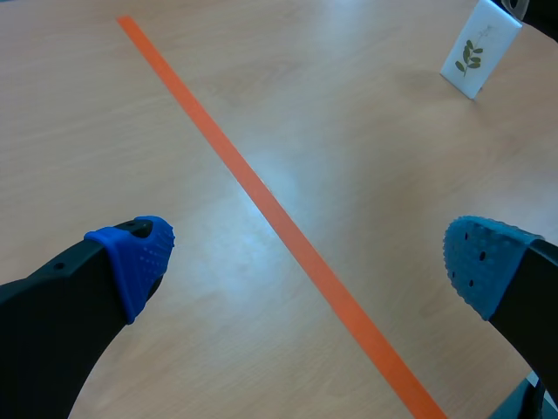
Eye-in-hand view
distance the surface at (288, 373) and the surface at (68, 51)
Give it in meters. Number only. 0.407
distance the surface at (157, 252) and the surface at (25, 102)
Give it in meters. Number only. 0.347
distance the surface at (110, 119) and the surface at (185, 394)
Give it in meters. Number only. 0.264
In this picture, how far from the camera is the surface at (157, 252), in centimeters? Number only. 9.8
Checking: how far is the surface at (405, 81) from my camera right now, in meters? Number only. 0.416
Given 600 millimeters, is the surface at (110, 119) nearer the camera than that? Yes.
